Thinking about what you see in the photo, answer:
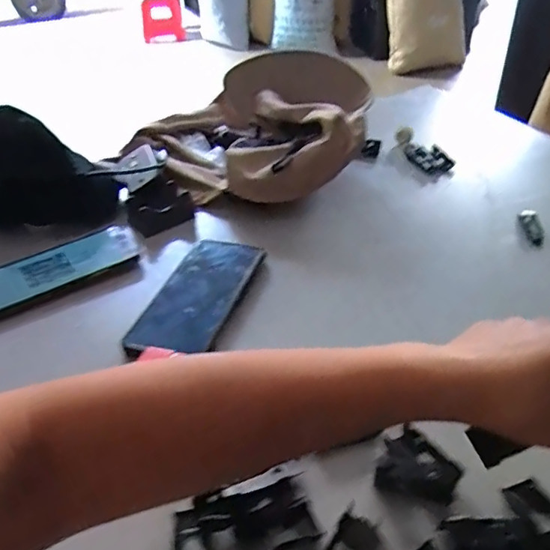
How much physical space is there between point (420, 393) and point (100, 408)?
147mm

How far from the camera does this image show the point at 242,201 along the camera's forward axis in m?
0.620

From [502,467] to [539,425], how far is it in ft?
0.321

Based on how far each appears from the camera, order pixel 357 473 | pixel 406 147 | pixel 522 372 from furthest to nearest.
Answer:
1. pixel 406 147
2. pixel 357 473
3. pixel 522 372

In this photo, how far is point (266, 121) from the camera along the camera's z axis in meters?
0.755

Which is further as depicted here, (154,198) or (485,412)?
(154,198)

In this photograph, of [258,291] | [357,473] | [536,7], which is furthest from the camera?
[536,7]

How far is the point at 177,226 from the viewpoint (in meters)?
0.624

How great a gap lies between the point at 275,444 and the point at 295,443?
0.010 m

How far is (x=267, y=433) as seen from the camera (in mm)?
246

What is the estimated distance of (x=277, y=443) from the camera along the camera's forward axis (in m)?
0.251

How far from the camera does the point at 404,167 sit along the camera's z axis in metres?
0.714

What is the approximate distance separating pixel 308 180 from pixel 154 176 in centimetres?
18.9

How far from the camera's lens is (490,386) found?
0.838 feet

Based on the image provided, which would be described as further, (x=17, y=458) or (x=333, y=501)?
(x=333, y=501)

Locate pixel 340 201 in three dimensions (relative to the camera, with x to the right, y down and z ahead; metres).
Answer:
(0.078, -0.086, 0.621)

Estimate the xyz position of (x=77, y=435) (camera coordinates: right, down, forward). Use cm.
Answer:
(-8.0, 6.5, 21.2)

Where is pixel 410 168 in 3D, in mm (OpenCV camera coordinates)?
(183, -143, 710)

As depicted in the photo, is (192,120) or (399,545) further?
(192,120)

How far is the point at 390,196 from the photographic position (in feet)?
2.130

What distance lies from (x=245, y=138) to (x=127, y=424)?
0.567m

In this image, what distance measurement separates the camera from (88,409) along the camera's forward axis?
21.7 centimetres

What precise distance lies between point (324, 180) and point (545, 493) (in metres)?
0.392
